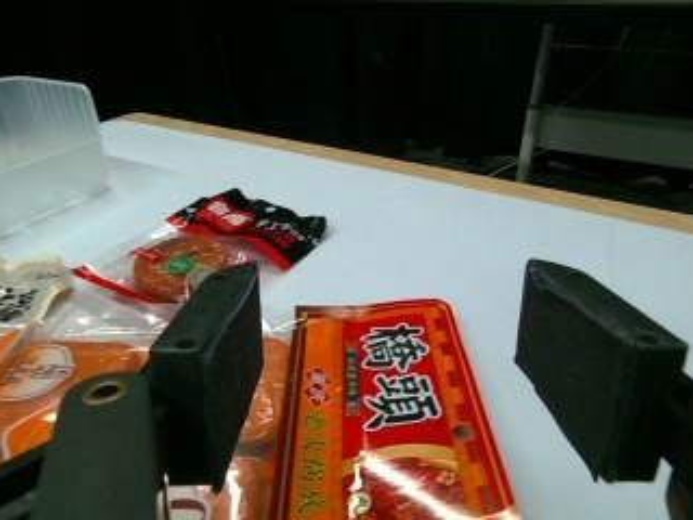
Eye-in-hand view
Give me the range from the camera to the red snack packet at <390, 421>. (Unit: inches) 8.0 inches
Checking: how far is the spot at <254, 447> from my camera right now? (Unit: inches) 7.4 inches
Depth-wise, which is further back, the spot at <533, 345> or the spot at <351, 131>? the spot at <351, 131>
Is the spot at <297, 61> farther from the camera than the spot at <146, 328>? yes
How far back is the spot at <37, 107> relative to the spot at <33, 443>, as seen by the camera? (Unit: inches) 11.0 inches
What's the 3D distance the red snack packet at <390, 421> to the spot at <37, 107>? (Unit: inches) 18.8 inches
